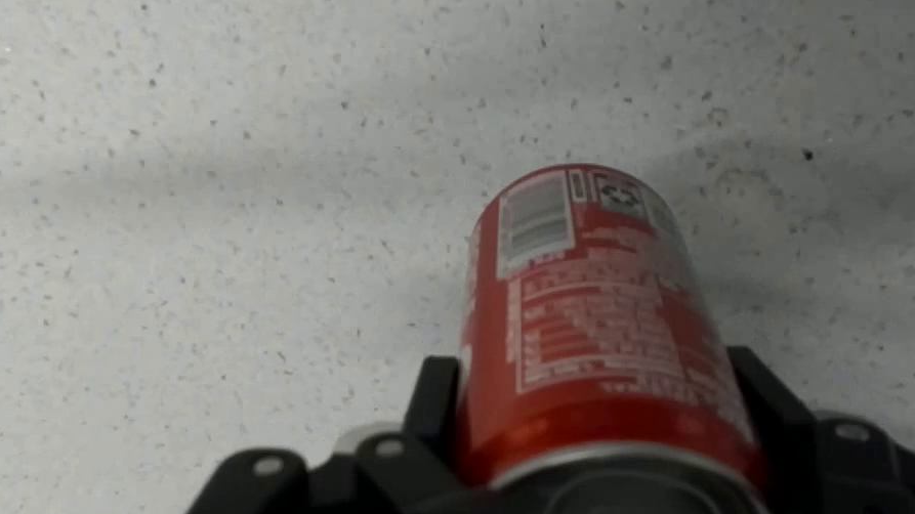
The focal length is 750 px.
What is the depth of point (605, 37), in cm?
21.9
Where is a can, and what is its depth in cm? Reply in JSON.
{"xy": [606, 434], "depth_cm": 11.9}
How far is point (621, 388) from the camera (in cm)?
12.4
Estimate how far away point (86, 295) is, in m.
0.297
